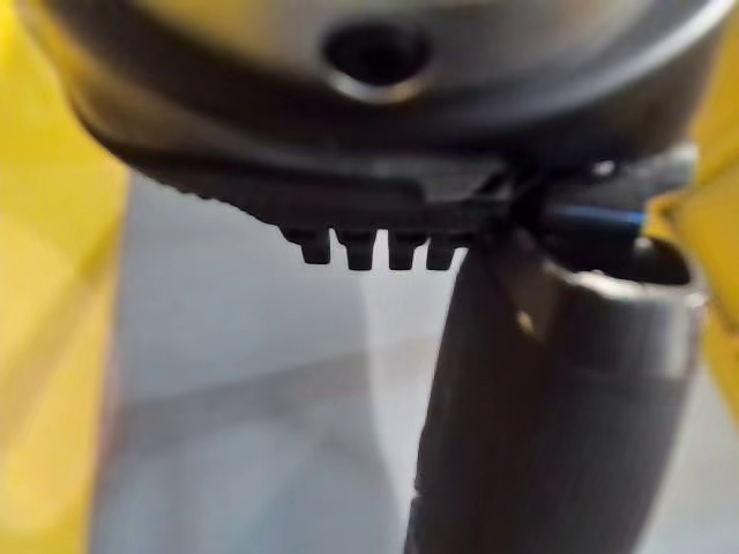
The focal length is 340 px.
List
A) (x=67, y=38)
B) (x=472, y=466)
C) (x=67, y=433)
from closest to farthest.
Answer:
(x=67, y=38), (x=472, y=466), (x=67, y=433)

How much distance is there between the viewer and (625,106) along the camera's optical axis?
3.9cm

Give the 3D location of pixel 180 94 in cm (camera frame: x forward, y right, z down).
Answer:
(3.9, -2.3, -2.3)

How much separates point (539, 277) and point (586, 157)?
1.6 centimetres

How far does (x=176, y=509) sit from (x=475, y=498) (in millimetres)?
181

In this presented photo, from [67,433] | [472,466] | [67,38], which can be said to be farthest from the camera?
[67,433]

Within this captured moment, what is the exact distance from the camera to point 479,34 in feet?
0.116

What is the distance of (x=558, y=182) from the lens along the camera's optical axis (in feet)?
0.150

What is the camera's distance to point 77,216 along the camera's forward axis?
0.133 metres

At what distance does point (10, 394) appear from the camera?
0.108m

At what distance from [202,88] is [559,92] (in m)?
0.040

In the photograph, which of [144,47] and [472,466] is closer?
[144,47]

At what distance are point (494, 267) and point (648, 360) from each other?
0.023 m

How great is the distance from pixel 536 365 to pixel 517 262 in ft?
0.050

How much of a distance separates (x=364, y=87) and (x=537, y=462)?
5.7cm

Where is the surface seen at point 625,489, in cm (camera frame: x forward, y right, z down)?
(5.0, 3.5, 2.8)

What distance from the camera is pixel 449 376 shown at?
0.066 meters

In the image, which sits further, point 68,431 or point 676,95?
point 68,431

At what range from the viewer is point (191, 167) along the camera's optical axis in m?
0.046

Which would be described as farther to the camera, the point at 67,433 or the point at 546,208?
the point at 67,433

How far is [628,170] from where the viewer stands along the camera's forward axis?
44 mm

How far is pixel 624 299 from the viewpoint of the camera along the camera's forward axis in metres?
0.041

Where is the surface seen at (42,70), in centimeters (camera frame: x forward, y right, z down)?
(12.0, -12.5, -8.3)
